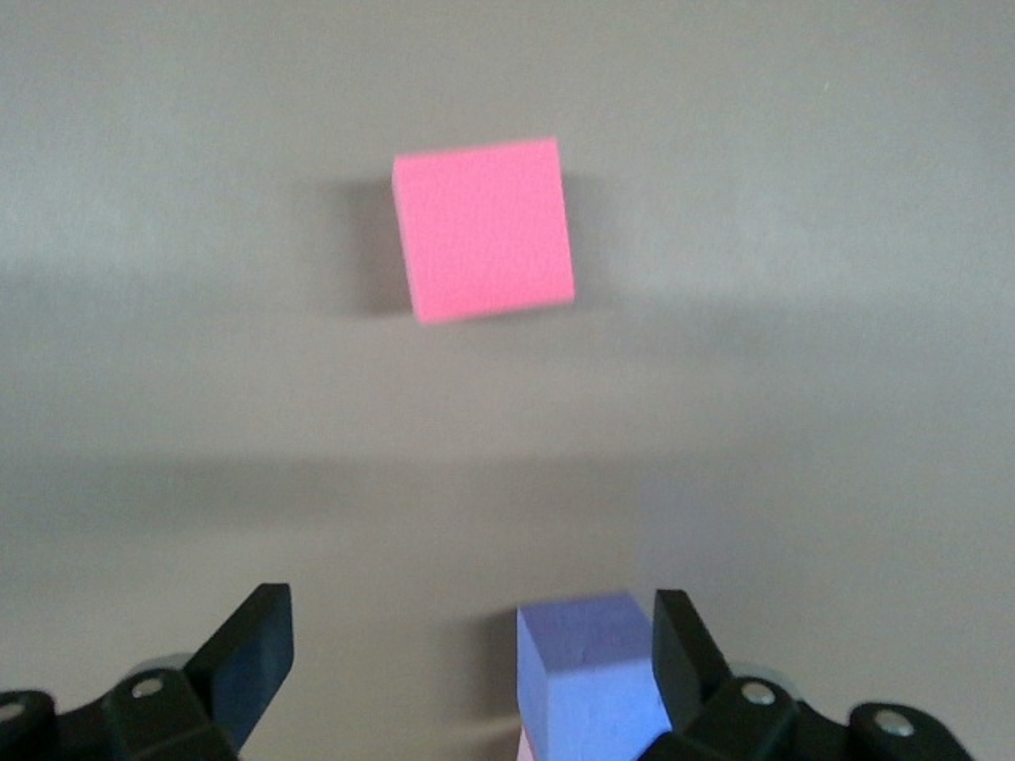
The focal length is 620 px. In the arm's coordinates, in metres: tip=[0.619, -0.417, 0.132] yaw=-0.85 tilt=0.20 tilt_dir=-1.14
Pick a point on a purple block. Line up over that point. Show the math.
Purple block: at (590, 704)
Where the gripper would land: (436, 476)
Offset right in the picture ≈ 0.059 m
Offset up in the picture ≈ -0.090 m
Picture right, in the arm's axes = (cos(yaw), sin(yaw)) = (cos(-0.85), sin(-0.85)) = (0.660, -0.751)
Picture up, in the arm's axes = (-sin(yaw), cos(yaw)) = (0.751, 0.660)
Move = offset right × picture right + offset up × picture up = 0.059 × (0.660, -0.751) + (-0.090) × (0.751, 0.660) = (-0.029, -0.104) m
Target = tip + move = (0.619, -0.417) + (-0.029, -0.104) = (0.590, -0.521) m
Distance to move = √((-0.029)² + (-0.104)²) = 0.108 m
Lined up already (within 0.02 m)? 0.108 ≥ 0.02, so no
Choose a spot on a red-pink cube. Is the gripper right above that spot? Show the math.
Red-pink cube: at (481, 210)
Where the gripper would land: (436, 476)
Offset right in the picture ≈ 0.016 m
Offset up in the picture ≈ 0.117 m
Picture right, in the arm's axes = (cos(yaw), sin(yaw)) = (cos(-0.85), sin(-0.85)) = (0.660, -0.751)
Picture up, in the arm's axes = (-sin(yaw), cos(yaw)) = (0.751, 0.660)
Move = offset right × picture right + offset up × picture up = 0.016 × (0.660, -0.751) + 0.117 × (0.751, 0.660) = (0.098, 0.065) m
Target = tip + move = (0.619, -0.417) + (0.098, 0.065) = (0.717, -0.352) m
Distance to move = √(0.098² + 0.065²) = 0.118 m
Lined up (within 0.02 m)? 0.118 ≥ 0.02, so no
